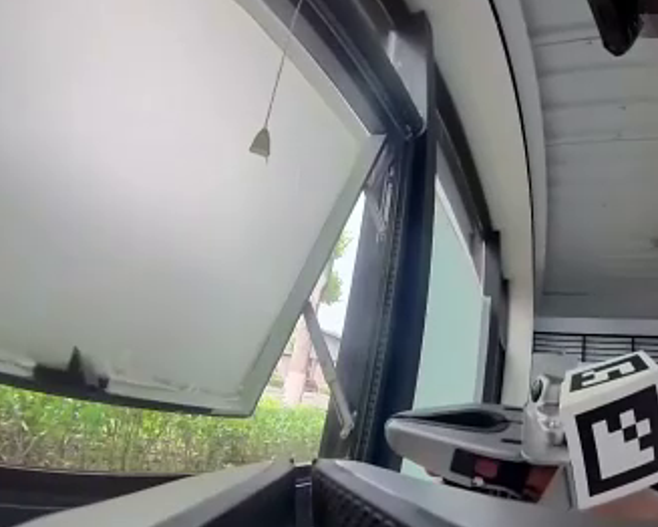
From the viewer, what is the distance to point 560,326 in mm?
3712

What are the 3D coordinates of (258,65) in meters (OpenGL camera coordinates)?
(-0.123, 0.377, -0.528)

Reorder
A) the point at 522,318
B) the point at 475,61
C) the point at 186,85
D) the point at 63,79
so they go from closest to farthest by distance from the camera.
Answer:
1. the point at 63,79
2. the point at 186,85
3. the point at 475,61
4. the point at 522,318

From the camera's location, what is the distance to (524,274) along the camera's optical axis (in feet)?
9.151

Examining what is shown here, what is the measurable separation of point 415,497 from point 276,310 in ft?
2.108

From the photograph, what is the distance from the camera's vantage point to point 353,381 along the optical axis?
55.0 centimetres

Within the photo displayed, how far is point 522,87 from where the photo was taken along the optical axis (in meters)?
1.308

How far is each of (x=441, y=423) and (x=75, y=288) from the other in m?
0.514

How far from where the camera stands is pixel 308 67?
23.57 inches

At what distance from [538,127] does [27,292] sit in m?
2.103

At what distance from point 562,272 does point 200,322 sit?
373.3 cm

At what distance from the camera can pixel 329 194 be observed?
730 mm

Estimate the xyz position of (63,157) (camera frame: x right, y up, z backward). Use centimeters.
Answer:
(-36.9, 16.7, -34.0)

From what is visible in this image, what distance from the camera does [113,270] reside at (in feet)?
1.379

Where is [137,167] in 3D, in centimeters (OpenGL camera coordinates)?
(-29.3, 15.9, -42.4)

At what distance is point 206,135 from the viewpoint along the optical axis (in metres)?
0.494

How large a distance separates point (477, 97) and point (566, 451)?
1626 mm

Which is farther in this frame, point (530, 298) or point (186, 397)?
point (530, 298)

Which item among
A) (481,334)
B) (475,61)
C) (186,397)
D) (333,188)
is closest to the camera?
(186,397)

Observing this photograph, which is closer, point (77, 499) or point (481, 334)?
point (77, 499)

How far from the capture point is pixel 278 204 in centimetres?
63.4

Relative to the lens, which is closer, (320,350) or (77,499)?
(77,499)

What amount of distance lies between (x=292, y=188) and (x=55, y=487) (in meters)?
0.622
